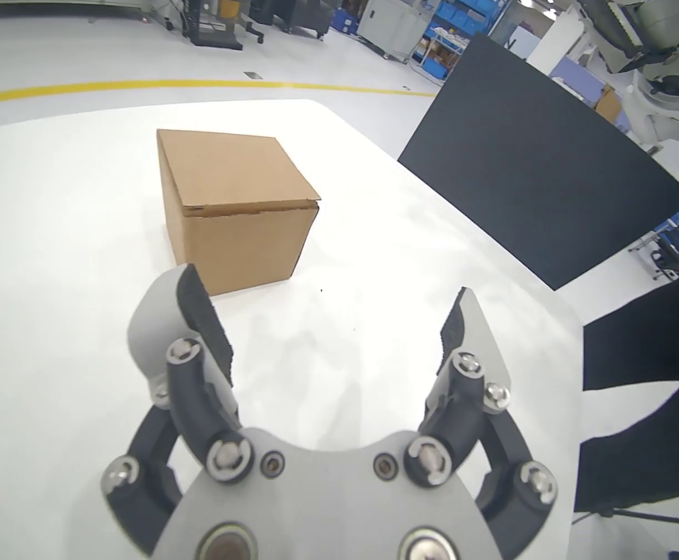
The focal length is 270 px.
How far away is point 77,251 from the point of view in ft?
0.566

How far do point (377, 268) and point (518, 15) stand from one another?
26.574 feet

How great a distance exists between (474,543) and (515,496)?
0.022 meters

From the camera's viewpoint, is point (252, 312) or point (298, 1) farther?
point (298, 1)

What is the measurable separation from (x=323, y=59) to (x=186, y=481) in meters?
4.335

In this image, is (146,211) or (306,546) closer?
(306,546)

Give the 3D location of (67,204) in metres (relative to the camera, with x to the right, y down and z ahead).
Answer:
(-0.215, -0.059, 0.189)

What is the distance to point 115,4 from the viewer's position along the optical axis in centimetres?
181.4

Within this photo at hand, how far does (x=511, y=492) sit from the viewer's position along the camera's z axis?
0.063m

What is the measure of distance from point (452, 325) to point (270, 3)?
4.263 metres

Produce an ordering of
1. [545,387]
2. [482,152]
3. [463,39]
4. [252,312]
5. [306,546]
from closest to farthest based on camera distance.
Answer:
[306,546], [252,312], [545,387], [482,152], [463,39]

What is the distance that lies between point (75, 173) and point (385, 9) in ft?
21.888

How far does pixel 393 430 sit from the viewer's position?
18.9 cm

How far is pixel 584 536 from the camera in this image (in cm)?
91.8

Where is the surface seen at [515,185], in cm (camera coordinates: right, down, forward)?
(56.2, -30.3, 85.0)

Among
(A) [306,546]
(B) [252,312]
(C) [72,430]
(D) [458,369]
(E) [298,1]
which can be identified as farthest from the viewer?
(E) [298,1]

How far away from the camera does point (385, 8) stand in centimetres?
459.9

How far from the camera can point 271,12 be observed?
3246mm

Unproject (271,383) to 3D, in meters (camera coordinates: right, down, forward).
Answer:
(-0.045, 0.069, 0.175)

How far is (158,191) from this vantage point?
0.232m

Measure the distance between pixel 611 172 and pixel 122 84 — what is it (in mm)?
2286

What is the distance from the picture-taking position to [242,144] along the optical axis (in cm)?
17.9

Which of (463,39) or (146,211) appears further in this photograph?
(463,39)
